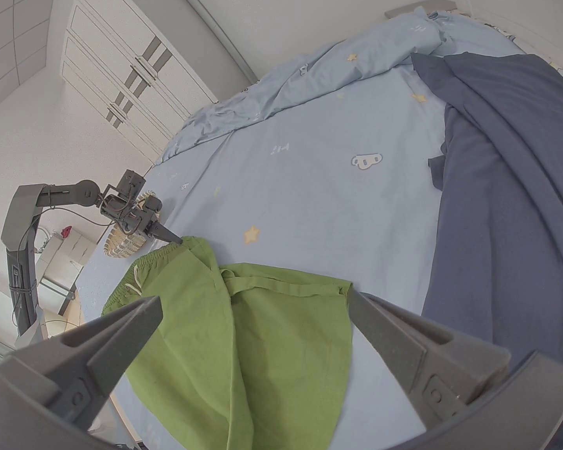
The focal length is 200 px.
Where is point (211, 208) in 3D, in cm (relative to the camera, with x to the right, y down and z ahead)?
(-17.5, -3.8, 48.3)

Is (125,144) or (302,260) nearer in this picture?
(302,260)

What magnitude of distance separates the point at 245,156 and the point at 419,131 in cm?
43.3

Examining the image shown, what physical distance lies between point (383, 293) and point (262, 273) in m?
0.156

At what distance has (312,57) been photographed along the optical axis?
0.581 metres

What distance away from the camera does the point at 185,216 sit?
0.531 m

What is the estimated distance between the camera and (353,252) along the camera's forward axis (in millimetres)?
256

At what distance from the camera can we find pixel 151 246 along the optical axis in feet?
1.739

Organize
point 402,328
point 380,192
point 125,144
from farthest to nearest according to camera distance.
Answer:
point 125,144 > point 380,192 > point 402,328

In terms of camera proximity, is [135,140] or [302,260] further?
[135,140]

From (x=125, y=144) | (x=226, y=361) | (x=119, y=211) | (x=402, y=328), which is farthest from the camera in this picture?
(x=125, y=144)

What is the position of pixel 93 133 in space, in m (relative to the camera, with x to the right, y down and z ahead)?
(-2.470, -1.156, 1.799)

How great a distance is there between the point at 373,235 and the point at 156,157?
8.307 ft

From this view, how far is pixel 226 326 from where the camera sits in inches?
9.81

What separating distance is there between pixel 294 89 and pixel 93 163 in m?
3.176

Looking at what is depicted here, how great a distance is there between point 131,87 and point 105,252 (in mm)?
1594

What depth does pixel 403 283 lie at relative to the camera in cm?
20.7

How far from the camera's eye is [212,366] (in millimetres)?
225

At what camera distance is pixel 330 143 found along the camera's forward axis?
1.302 ft

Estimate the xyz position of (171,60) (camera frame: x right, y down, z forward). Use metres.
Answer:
(-0.718, -1.106, 0.965)

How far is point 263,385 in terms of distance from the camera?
0.676 feet

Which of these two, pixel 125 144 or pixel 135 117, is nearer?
pixel 135 117

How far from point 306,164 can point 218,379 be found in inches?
15.07
